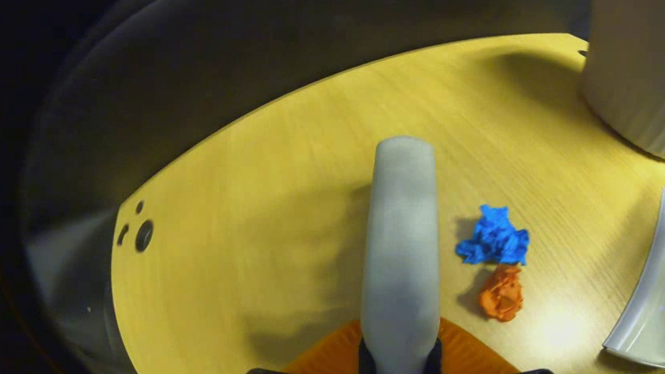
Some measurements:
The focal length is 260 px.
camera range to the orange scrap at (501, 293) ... 12.1 centimetres
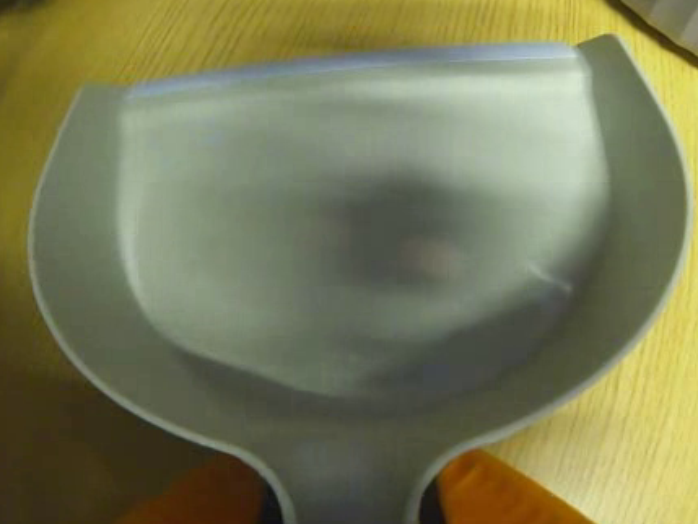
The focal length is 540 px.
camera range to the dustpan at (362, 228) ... 16.2 centimetres
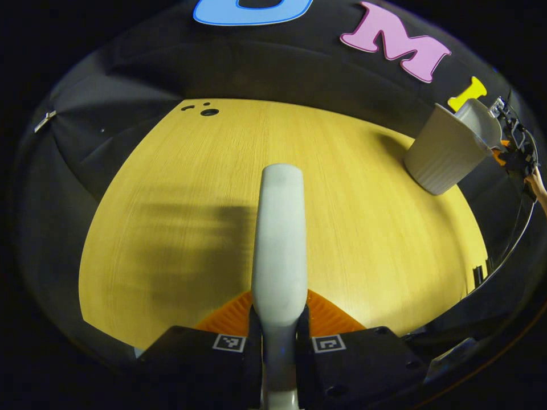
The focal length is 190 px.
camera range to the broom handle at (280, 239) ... 11.6 centimetres
